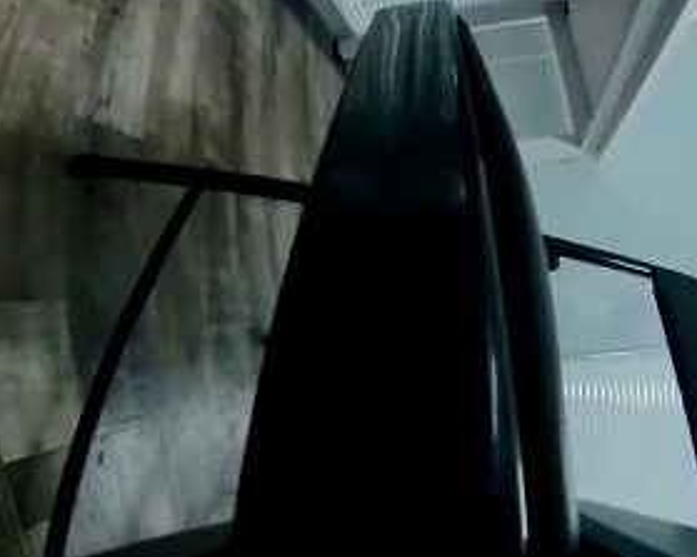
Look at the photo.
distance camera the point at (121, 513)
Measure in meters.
0.367
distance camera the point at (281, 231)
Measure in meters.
0.798
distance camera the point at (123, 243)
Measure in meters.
0.459
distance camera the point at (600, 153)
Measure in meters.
0.860
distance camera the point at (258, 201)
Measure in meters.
0.741
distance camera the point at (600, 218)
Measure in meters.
0.966
